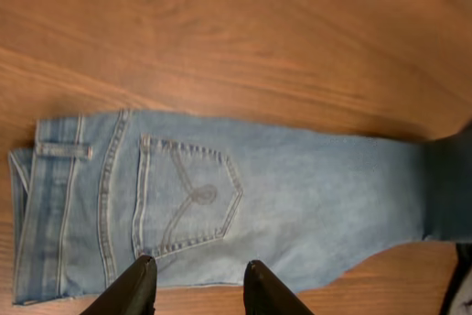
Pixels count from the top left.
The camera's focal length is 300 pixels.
How far should the hand move laterally to line up with the jeans @ (210, 193)? No need to be exact.
11 mm right
what depth is the jeans @ (210, 193) at
A) 185 mm B) 391 mm
B) 391 mm
